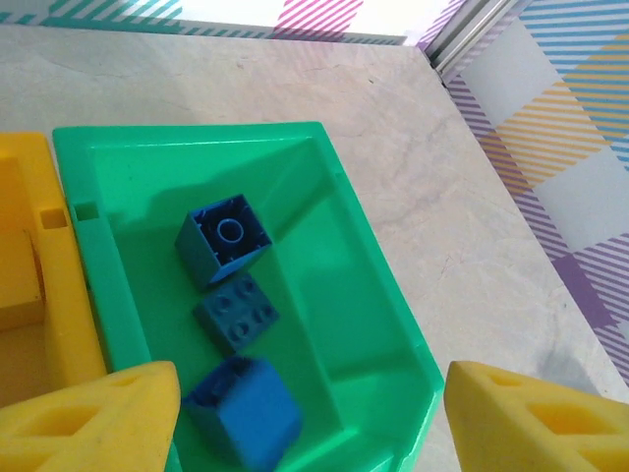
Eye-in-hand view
1. Quick one: depth of the yellow plastic bin at pixel [22, 183]? (in centimetres) Leave out the unit.
12.8
2. Tell me the distance from the camera to the green plastic bin at pixel [197, 138]. (in centimetres) Leave out the unit.
16.2
3. closer to camera: the surface at [471, 457] or the surface at [247, 235]?
surface at [471, 457]
4. Need to know the nearer one: the surface at [264, 32] or the surface at [238, 197].
surface at [238, 197]
5. Is the surface at [614, 250] nearer the camera than the surface at [145, 307] is? Reply YES or NO.
NO
6. Compute the depth of the surface at [128, 243] in camera coordinates. (in centimetres) Leave out the unit.
20.4
